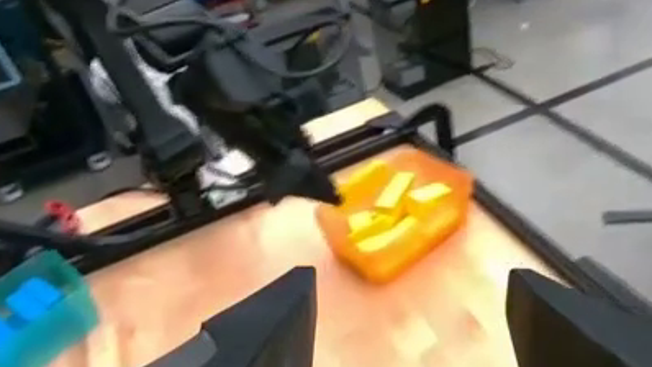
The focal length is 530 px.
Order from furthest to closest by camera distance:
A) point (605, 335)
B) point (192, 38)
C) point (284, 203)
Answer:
point (284, 203), point (192, 38), point (605, 335)

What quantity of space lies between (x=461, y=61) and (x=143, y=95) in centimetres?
243.1

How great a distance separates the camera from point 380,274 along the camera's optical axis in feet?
2.10

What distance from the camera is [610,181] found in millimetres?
1924

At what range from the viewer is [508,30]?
10.487 ft

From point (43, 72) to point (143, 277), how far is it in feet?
7.73

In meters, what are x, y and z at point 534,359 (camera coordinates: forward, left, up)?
(0.089, -0.036, -0.031)

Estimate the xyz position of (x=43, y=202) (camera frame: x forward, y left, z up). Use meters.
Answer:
(2.699, 1.381, -0.094)

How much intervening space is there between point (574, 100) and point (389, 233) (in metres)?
2.12

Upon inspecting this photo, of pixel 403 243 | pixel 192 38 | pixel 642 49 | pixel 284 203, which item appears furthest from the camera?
pixel 642 49

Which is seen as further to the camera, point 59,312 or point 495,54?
point 495,54

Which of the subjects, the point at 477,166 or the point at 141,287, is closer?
the point at 141,287

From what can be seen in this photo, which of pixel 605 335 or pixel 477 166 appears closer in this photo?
pixel 605 335

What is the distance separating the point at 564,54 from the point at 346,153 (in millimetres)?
2403

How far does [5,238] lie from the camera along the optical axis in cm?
72.6

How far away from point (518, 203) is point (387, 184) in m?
1.33

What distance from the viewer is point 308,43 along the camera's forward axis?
8.017 feet

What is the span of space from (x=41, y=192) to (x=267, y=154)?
8.595 feet

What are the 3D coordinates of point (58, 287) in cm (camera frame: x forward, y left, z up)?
(72.3, 35.3, -13.8)

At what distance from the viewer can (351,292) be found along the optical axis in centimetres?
65.0

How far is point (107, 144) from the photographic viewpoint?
2.94 metres

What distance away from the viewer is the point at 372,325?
0.60 metres

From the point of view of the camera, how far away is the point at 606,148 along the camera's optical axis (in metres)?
2.08
